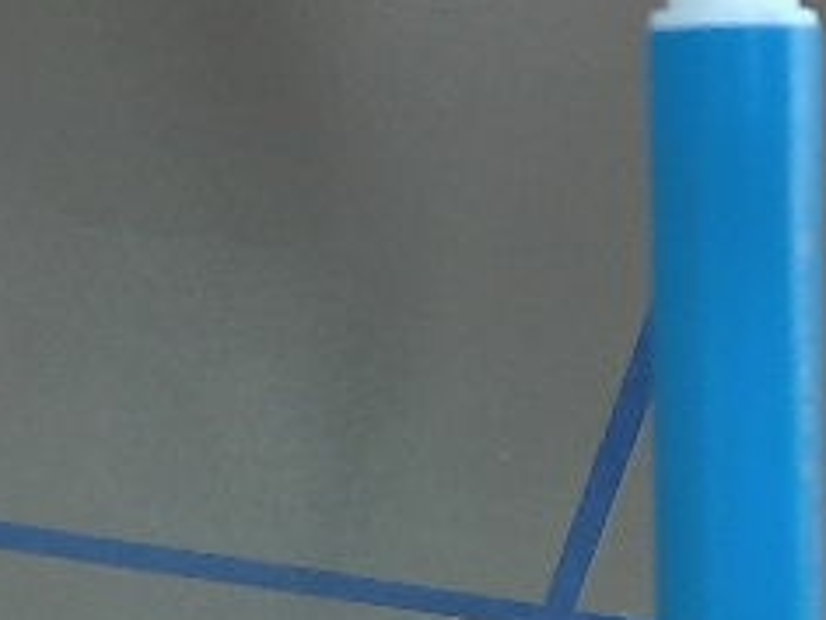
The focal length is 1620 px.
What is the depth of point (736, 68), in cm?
13.9
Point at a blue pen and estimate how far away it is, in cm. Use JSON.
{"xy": [733, 33], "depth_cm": 13.9}
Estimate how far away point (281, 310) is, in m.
0.448
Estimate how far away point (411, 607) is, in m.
0.499
